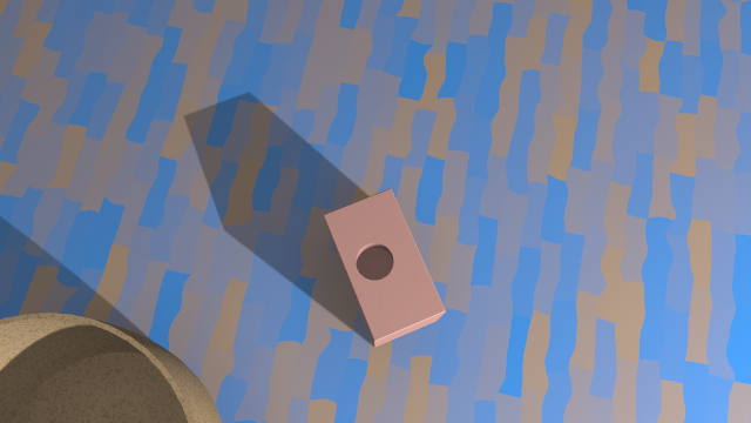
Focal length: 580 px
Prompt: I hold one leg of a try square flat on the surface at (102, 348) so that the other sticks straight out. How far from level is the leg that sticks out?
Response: 16°

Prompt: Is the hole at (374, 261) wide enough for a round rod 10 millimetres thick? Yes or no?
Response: yes

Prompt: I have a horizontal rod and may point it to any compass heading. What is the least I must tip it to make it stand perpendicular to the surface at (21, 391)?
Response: 15°

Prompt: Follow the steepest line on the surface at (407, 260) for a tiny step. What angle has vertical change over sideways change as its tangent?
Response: 0°

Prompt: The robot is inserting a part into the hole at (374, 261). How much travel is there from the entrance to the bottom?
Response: 9 millimetres

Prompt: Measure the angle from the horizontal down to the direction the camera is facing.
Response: 74°

